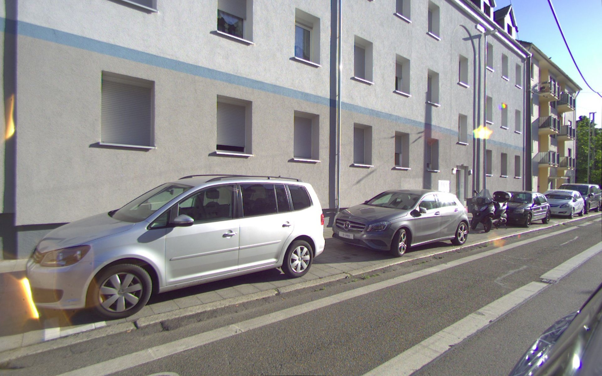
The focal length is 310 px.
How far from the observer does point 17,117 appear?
5.69 meters

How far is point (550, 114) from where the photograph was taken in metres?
24.7

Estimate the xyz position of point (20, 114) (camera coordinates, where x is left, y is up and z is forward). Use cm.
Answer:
(507, 123, 571)

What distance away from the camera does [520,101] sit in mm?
21604

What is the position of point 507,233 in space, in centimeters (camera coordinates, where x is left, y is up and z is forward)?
(-700, -157, 1035)

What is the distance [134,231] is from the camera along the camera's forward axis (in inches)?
145

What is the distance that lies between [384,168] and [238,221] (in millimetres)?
9002

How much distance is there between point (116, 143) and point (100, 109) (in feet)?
2.60

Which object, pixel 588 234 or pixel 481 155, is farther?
pixel 481 155

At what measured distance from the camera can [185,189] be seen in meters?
4.25

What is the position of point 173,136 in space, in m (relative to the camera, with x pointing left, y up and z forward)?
(2.92, 1.11, 7.39)

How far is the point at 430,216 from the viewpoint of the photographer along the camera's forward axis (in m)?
7.46

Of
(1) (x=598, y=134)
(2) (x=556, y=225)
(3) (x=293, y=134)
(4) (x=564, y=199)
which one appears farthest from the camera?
(1) (x=598, y=134)

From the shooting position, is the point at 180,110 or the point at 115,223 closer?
the point at 115,223

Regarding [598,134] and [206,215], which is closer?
[206,215]

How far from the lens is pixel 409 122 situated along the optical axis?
13.4m

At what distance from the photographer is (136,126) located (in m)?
7.21

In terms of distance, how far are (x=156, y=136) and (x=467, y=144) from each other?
15.8 m

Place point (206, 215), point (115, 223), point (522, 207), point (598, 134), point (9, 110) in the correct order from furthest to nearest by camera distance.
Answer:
point (598, 134)
point (522, 207)
point (9, 110)
point (206, 215)
point (115, 223)

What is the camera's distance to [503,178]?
19725 mm

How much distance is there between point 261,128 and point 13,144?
532 cm

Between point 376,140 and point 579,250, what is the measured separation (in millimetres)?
6638

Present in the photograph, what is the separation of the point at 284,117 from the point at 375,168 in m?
4.52
